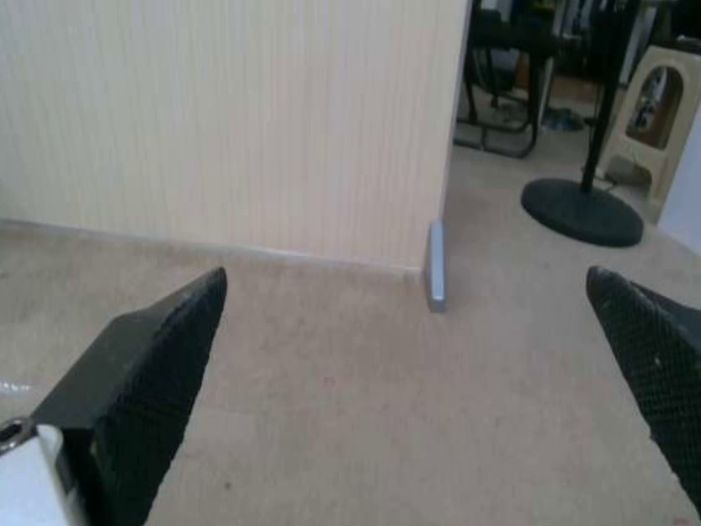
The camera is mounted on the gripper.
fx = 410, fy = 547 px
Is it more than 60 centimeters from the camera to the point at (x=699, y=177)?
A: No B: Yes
B
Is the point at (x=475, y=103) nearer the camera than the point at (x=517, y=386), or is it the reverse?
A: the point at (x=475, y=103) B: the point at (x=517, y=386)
B
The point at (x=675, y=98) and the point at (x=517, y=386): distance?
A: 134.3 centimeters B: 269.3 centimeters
A
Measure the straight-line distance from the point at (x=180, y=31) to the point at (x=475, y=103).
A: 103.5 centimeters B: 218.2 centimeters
B
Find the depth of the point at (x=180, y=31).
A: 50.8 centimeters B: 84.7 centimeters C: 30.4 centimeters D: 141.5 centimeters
B
